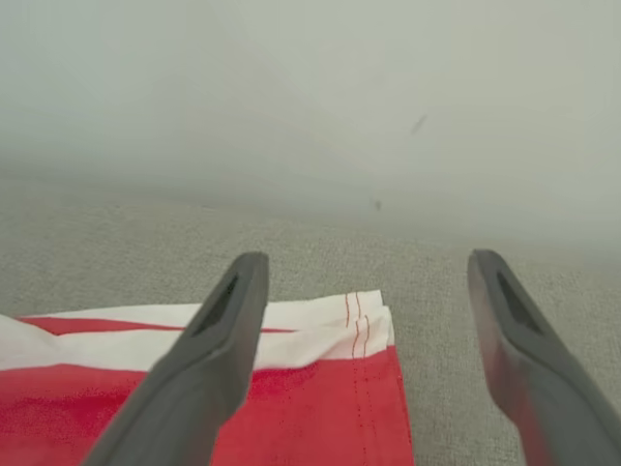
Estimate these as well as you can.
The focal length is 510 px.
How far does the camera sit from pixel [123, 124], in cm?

~47.1 cm

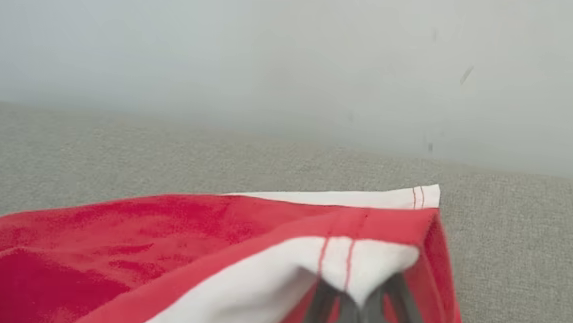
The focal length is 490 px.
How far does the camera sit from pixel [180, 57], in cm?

~58.2 cm

